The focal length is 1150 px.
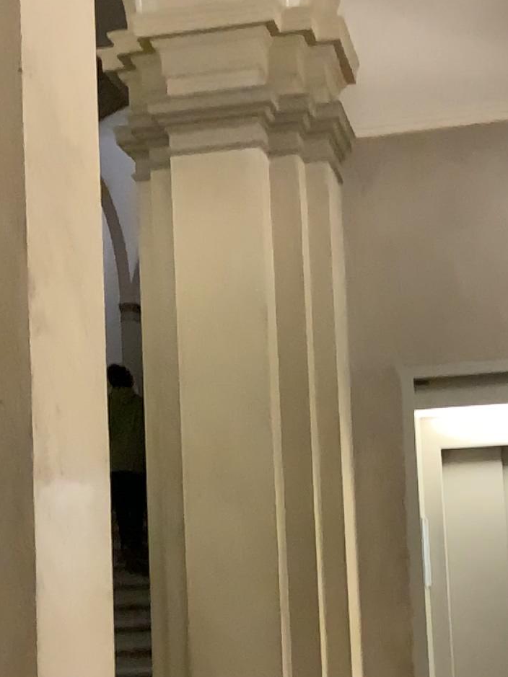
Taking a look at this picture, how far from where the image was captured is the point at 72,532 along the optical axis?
123 inches

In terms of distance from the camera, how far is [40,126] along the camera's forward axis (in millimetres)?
3170

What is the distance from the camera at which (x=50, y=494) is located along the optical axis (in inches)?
119

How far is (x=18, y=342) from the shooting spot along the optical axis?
9.67ft

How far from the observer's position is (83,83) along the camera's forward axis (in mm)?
3496
